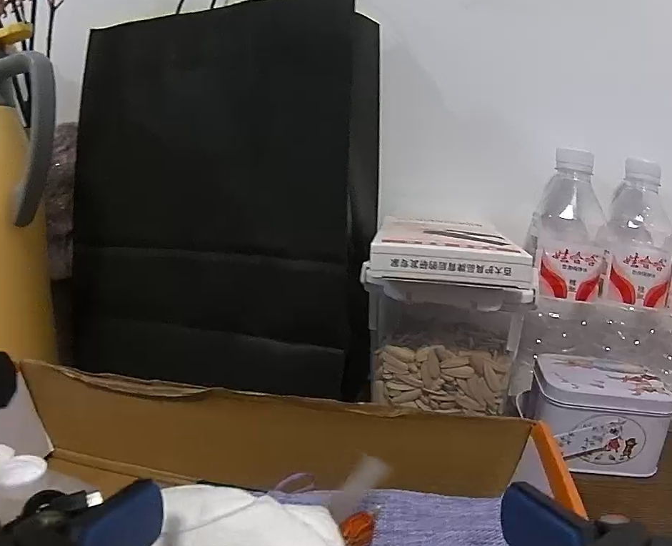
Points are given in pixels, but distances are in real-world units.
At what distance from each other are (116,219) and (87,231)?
0.03 m

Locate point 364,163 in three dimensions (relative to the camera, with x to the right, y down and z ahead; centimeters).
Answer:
(2.0, -8.0, 38.0)

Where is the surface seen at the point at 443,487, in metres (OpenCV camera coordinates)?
(0.059, 0.115, 0.266)

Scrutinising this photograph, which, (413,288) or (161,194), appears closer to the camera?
(413,288)

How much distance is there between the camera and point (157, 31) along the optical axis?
1.284 feet

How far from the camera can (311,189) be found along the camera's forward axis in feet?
1.20

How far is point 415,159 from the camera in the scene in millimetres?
458

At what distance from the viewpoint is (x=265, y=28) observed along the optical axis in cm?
36.0

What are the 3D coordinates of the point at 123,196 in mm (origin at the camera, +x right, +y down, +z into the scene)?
(-174, -68, 415)

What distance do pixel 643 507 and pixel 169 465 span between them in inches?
12.11

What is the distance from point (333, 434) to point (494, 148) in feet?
0.96

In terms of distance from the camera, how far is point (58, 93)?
0.52m

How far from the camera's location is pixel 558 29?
40.6 centimetres

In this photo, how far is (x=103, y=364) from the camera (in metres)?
0.44

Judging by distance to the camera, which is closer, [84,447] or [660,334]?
[84,447]

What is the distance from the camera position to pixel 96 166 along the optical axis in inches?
16.46

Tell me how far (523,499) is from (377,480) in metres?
0.16

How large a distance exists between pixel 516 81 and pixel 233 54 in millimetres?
236

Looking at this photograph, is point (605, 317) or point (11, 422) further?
point (605, 317)

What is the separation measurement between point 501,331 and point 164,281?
0.851 ft

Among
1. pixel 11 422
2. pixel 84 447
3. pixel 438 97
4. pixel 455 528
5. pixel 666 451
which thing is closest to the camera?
pixel 455 528

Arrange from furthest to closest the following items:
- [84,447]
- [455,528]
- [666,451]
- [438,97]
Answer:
[438,97]
[666,451]
[84,447]
[455,528]

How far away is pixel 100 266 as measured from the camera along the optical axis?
1.398 ft
